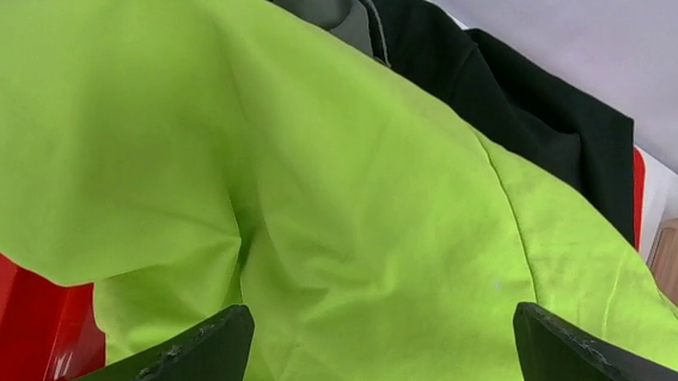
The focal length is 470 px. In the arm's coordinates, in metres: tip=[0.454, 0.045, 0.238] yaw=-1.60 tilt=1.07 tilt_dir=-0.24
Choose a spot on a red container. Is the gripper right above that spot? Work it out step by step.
Red container: pixel (36, 327)
Spot straight below the gripper: (338, 314)
Offset right in the picture ≈ -0.141 m
Offset up in the picture ≈ -0.004 m
Picture right, in the arm's axes = (cos(yaw), sin(yaw)) = (cos(-1.60), sin(-1.60)) = (-0.029, -1.000)
Picture up, in the arm's axes = (-sin(yaw), cos(yaw)) = (1.000, -0.029)
Move = offset right × picture right + offset up × picture up = -0.141 × (-0.029, -1.000) + (-0.004) × (1.000, -0.029) = (0.000, 0.141) m
Goal = tip + move = (0.454, 0.045) + (0.000, 0.141) = (0.454, 0.186) m
Distance to move = √(0.000² + 0.141²) = 0.141 m
Lined up (within 0.02 m)? 0.141 ≥ 0.02, so no
